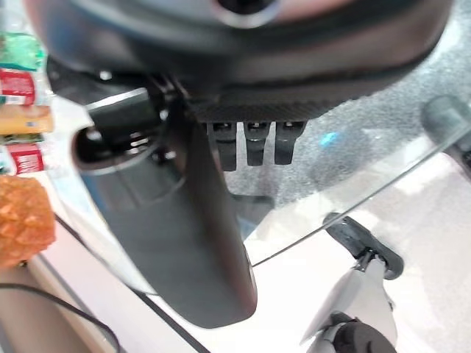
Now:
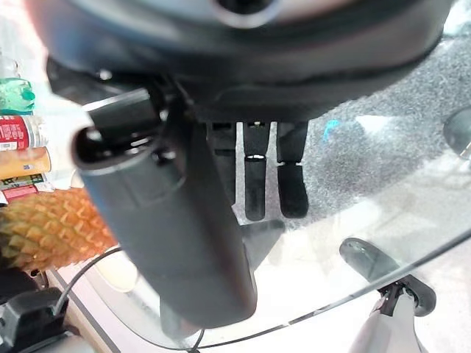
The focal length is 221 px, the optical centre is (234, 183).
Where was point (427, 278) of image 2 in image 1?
[398, 248]
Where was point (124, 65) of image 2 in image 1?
on the gripper
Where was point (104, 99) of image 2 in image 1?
on the gripper
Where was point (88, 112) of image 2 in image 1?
on the gripper
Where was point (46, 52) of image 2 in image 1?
on the gripper
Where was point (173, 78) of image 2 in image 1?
on the gripper
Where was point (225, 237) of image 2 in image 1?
on the gripper
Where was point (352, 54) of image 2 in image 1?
on the gripper
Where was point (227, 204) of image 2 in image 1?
on the gripper
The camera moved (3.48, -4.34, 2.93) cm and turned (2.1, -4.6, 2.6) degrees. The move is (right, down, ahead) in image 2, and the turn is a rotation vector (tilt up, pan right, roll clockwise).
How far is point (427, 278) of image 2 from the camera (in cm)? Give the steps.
Match in image 1: (398, 248)
Lens distortion: small
Without the rotation = (398, 248) rotated by (-2.1, 4.6, -2.6) degrees = (433, 253)
Disparity in y = 253 - 278 = -25 px
Pixels from centre = 253 - 183 = 70 px
Depth = (focal length * move down - pixels from centre * move ahead) / disparity = (221 * (-4.34) - 70 * 2.93) / (-25) = (-959.14 - 205.1) / (-25) = -1164.24 / (-25) = 46.6 cm
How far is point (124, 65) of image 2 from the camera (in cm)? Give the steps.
Match in image 1: it moves with the camera, so can't triangulate
Estimated depth: about 4.3 cm
